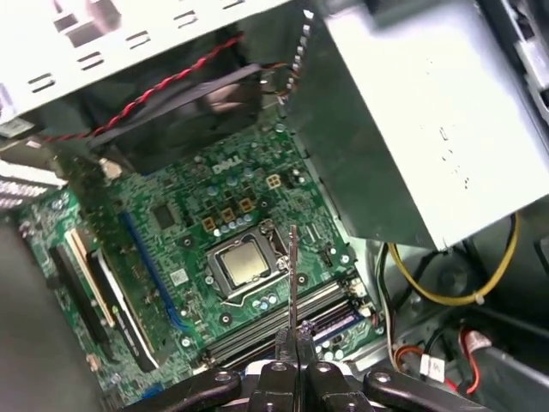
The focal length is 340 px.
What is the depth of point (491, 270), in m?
0.303
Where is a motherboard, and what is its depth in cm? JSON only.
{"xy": [163, 263], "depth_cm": 29.6}
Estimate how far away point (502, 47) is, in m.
0.174
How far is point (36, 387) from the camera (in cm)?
23.1
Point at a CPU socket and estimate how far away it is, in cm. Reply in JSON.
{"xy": [243, 262], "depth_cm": 29.6}
